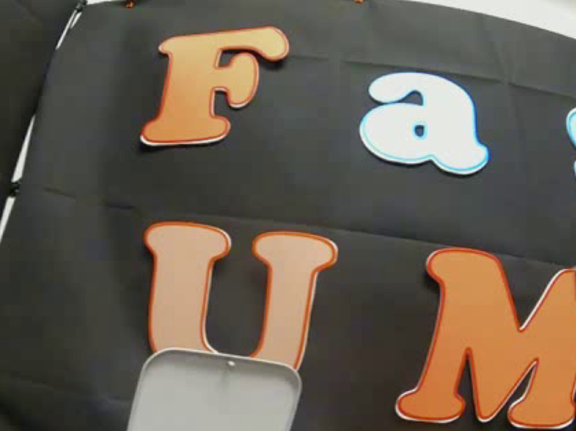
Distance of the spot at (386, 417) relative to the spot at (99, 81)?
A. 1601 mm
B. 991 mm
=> B. 991 mm
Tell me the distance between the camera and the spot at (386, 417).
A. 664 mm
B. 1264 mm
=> A. 664 mm
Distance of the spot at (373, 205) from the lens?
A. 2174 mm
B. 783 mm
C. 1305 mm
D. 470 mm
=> B. 783 mm
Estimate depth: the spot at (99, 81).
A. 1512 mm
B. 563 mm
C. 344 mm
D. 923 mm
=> D. 923 mm
